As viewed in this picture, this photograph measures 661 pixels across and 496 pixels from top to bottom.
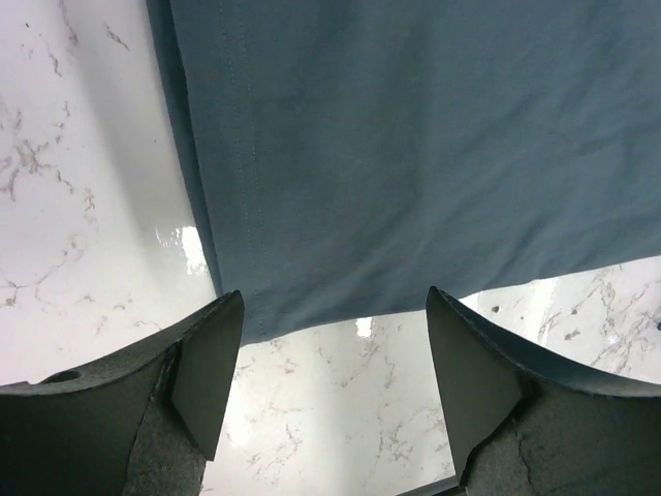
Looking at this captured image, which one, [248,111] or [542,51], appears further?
[542,51]

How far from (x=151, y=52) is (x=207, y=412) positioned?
4.67 inches

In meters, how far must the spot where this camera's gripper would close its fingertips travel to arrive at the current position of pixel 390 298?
0.072

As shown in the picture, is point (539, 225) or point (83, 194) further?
point (539, 225)

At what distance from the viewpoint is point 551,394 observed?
6.2cm

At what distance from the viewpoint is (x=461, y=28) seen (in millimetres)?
161

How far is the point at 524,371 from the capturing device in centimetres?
7.6

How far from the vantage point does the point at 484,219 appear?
212 mm

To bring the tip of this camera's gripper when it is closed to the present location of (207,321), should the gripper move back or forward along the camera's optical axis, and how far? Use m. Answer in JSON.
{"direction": "back", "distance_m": 0.040}

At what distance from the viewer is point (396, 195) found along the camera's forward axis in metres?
0.190

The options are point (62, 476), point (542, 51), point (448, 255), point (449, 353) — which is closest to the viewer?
point (62, 476)

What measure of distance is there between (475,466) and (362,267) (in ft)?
0.379

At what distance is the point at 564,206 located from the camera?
8.80 inches

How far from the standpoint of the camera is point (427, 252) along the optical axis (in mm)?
210

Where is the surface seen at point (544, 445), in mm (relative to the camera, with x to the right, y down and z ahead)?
(34, 32, 64)

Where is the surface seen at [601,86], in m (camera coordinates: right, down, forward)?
(0.128, -0.079, 0.192)

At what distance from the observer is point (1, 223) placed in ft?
0.488

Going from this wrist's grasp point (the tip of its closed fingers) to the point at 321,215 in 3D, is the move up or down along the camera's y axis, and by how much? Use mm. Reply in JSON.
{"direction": "up", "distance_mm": 34}

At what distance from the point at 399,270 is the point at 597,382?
14.3 cm

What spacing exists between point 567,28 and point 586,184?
0.084m

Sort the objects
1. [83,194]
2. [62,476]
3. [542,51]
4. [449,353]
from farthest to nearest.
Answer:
1. [542,51]
2. [83,194]
3. [449,353]
4. [62,476]

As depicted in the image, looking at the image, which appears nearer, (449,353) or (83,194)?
(449,353)

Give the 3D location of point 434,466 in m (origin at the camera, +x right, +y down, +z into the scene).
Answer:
(0.081, 0.179, 0.331)

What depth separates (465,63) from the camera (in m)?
0.169

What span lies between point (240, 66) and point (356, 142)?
0.180 feet

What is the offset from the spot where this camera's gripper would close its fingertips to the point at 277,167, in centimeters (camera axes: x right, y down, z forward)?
(-2.3, -5.2, 1.8)

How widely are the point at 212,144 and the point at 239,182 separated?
0.061ft
